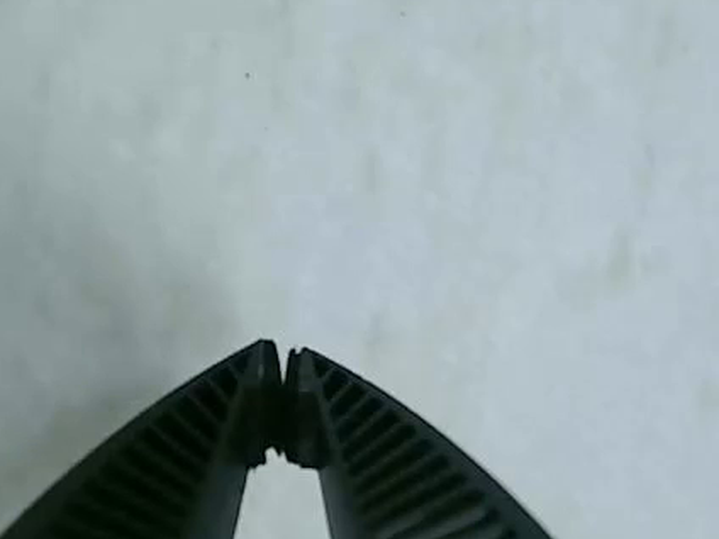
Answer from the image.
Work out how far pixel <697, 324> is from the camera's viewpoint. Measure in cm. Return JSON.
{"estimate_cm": 21.3}

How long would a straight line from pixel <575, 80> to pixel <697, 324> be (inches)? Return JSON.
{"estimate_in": 3.0}

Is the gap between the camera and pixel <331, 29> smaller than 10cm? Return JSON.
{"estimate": false}

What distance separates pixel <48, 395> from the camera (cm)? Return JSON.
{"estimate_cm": 14.3}

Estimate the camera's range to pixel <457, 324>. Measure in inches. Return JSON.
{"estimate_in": 7.1}

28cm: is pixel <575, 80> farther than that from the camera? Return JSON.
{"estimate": false}

